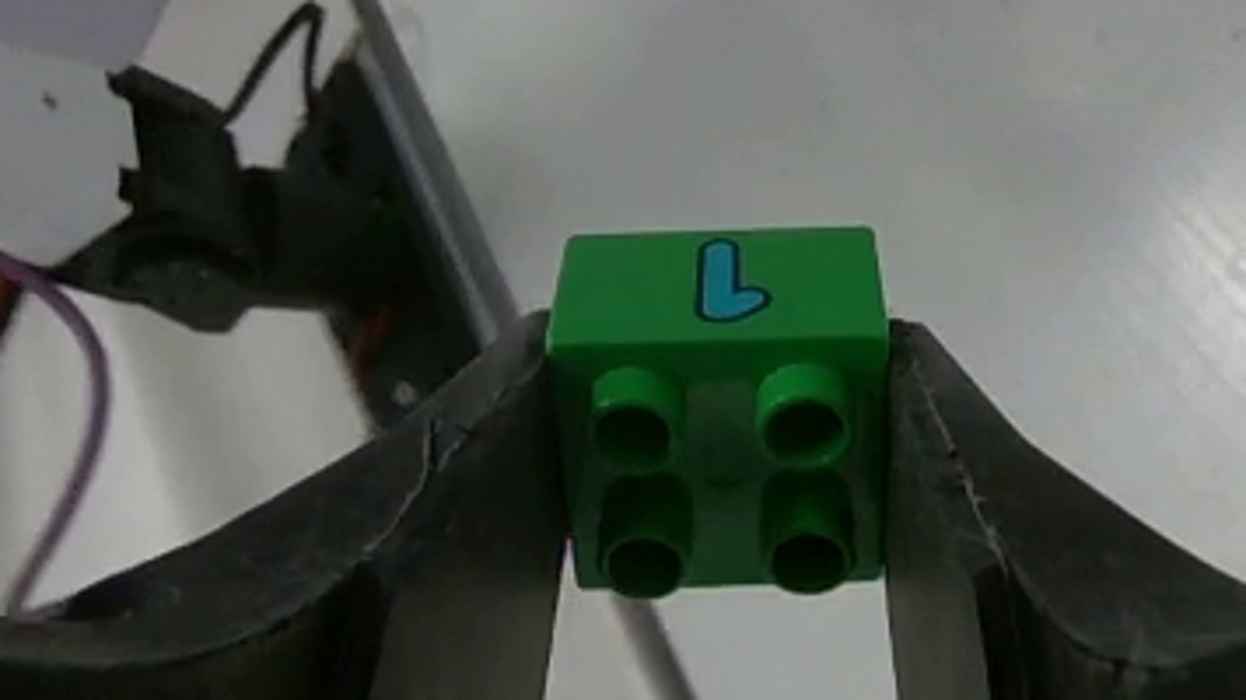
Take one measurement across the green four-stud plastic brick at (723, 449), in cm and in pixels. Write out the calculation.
Real size ≈ 3.5 cm
Edges: (714, 233), (729, 586)
Size in the image = √((729 - 714)² + (586 - 233)²) = 353 px
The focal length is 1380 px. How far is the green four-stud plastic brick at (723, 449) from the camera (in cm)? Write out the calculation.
Distance = focal length × real size / size in the image = 1380 × 3.5 / 353 = 13.7 cm
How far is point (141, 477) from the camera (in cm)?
81.6
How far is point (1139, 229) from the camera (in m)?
0.370
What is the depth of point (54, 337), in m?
0.925
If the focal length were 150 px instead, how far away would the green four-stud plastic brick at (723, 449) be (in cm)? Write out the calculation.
Distance = focal length × real size / size in the image = 150 × 3.5 / 353 = 1.5 cm
